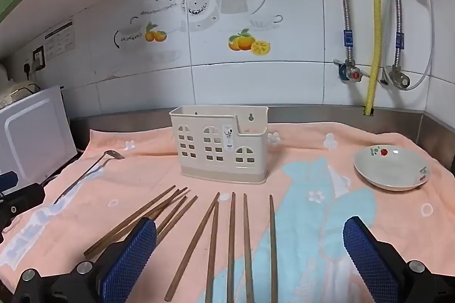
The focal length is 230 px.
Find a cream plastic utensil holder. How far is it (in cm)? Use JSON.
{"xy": [220, 142], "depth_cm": 43.5}
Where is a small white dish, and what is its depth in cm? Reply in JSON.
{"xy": [390, 167], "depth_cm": 46.0}
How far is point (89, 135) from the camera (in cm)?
63.4
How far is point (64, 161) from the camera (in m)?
0.56
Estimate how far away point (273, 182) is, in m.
0.47
